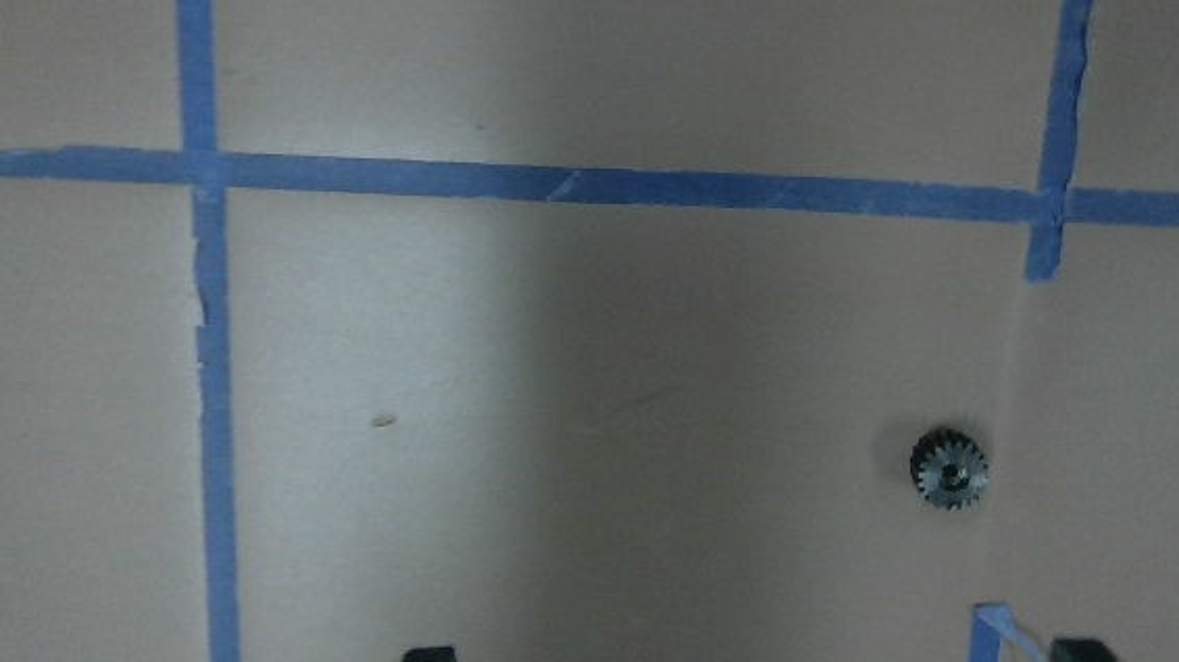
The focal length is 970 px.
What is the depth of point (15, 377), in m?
0.291
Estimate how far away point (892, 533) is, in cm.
29.8
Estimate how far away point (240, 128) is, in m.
0.275
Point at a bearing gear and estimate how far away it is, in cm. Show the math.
Position in the image: (950, 473)
Opposite edges: (930, 431), (967, 504)
Size in the image = sqrt((967 - 930)^2 + (504 - 431)^2) = 82 px
Real size: about 2.4 cm
Depth = focal length * real size / size in the image = 970 * 2.4 / 82 = 28.4 cm
